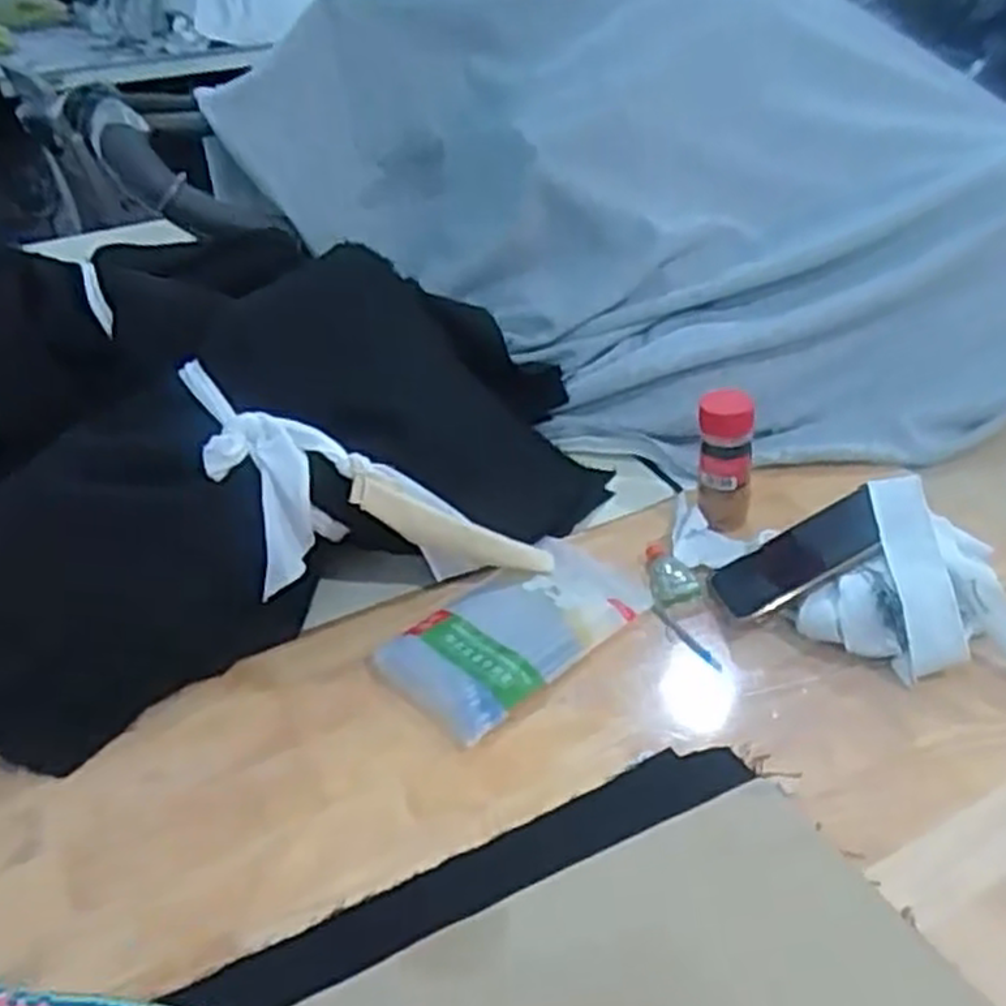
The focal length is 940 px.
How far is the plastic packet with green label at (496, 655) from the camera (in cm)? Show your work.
Opposite edges: (417, 707), (604, 564)
True size ≈ 16.3 cm
Size in the image = √((604 - 417)² + (707 - 564)²) = 235 px
Depth = focal length × true size / size in the image = 940 × 16.3 / 235 = 65.2 cm
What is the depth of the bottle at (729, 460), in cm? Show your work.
Opposite edges: (727, 387), (725, 534)
True size ≈ 11.3 cm
Size in the image = √((727 - 725)² + (534 - 387)²) = 147 px
Depth = focal length × true size / size in the image = 940 × 11.3 / 147 = 72.3 cm
